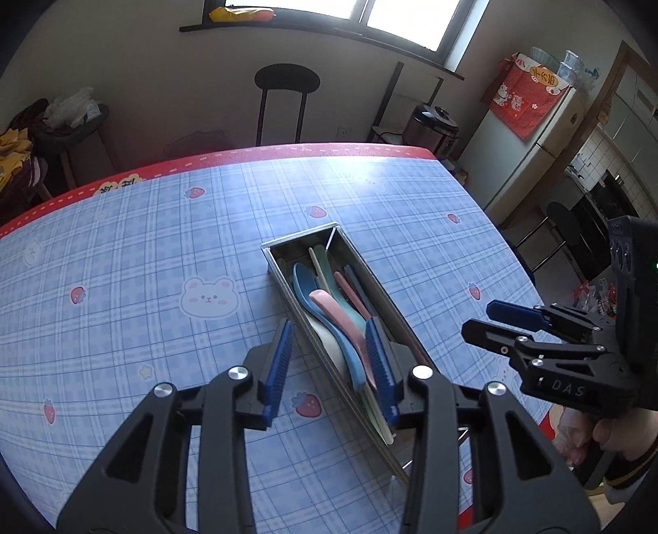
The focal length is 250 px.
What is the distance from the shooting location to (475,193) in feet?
5.337

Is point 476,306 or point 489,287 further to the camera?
point 489,287

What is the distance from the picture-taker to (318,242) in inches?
11.92

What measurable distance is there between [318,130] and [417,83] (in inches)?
26.11

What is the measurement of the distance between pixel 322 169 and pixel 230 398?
1.357 ft

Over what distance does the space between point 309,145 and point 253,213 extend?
0.220 metres

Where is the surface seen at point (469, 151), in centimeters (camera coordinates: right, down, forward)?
(105.4, -84.3, 155.4)

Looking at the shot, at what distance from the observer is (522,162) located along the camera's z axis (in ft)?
3.908

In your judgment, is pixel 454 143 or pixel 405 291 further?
pixel 454 143

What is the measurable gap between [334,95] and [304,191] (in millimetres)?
1002

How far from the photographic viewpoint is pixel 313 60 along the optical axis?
85.5 cm

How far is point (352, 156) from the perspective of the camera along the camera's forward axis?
475mm

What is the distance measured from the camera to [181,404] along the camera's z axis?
0.066m

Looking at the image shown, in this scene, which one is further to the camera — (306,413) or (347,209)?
(347,209)

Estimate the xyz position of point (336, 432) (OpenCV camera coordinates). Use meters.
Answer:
(0.007, 0.165, 0.208)

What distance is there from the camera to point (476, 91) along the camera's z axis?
127.0 cm

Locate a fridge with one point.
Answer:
[538, 143]

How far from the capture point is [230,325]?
244 mm
